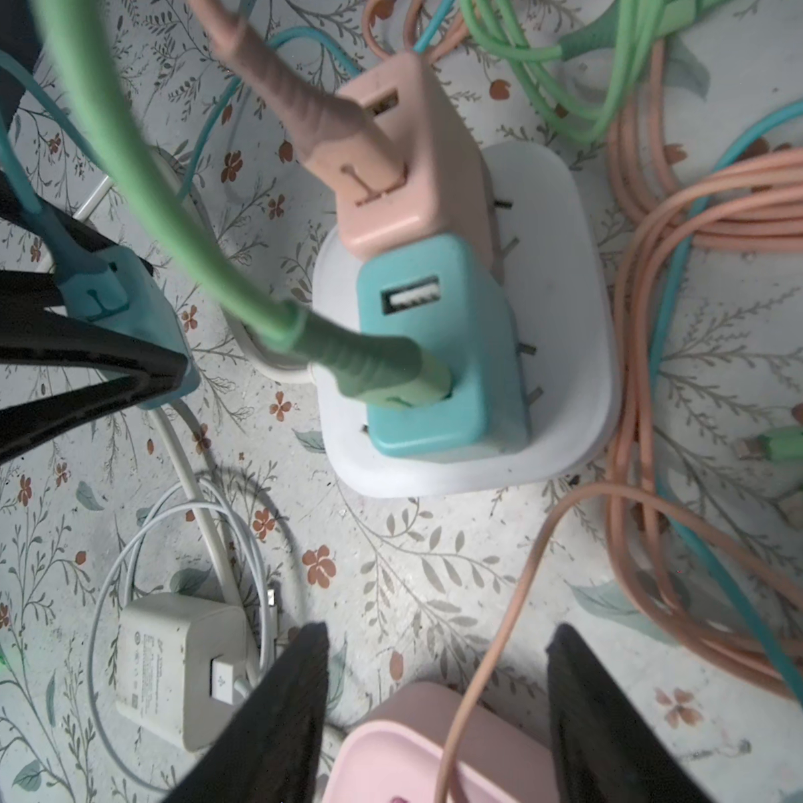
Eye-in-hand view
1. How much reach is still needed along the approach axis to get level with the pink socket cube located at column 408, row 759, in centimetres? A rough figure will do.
1 centimetre
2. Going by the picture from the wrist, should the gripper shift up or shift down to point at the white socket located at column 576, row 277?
up
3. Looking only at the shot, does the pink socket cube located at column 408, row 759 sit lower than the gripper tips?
yes
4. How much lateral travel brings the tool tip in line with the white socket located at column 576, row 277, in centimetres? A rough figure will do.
4 centimetres to the right
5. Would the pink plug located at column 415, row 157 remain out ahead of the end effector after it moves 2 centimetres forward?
yes
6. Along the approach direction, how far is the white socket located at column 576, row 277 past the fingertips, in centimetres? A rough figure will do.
6 centimetres
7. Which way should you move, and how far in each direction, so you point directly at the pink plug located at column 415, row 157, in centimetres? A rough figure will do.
0 centimetres to the left, then 9 centimetres up
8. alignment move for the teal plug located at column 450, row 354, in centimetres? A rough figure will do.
0 centimetres to the right, then 6 centimetres up
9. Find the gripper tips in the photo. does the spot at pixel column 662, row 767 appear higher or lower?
lower
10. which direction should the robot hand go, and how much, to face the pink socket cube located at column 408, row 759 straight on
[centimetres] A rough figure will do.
1 centimetre to the left, then 6 centimetres down
